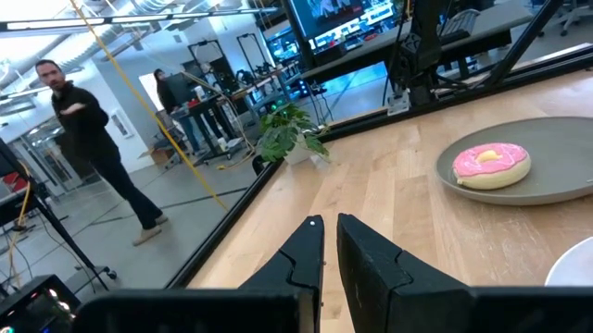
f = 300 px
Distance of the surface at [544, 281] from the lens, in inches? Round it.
It's roughly 10 inches from the lens.

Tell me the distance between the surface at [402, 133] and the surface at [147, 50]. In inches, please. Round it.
201 inches or so.

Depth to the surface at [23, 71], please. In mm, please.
Approximately 4463 millimeters.

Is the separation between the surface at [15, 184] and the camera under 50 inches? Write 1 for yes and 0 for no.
0

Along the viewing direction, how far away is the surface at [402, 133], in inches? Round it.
The surface at [402, 133] sits about 26 inches away.

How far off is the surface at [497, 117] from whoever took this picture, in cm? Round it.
I'd say 54 centimeters.

